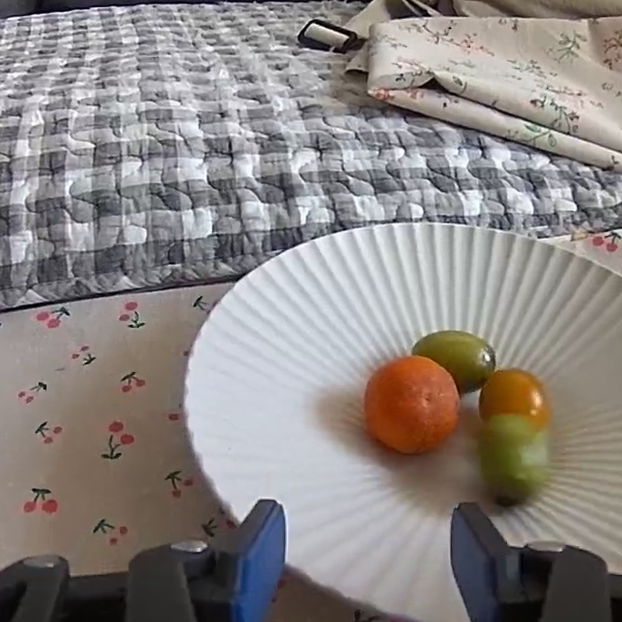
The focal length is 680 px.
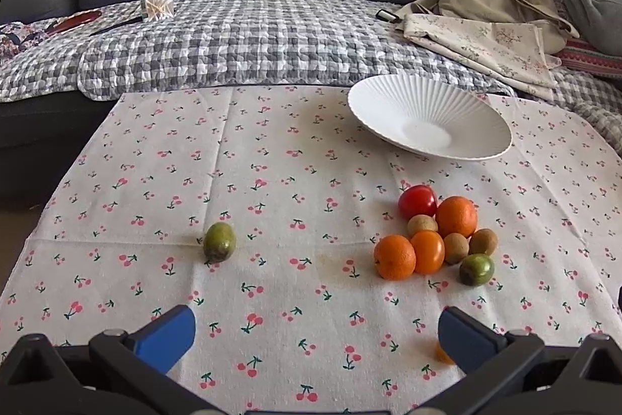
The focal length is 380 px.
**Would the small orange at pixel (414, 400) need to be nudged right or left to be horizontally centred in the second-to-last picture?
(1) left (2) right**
1

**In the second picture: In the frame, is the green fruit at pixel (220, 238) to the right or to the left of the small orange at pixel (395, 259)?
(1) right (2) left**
2

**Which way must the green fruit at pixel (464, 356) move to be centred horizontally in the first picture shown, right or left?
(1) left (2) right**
1

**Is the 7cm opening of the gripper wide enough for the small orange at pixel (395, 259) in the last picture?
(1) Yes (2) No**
1

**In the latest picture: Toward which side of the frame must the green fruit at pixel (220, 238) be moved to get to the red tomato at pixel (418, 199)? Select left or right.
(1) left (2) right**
2

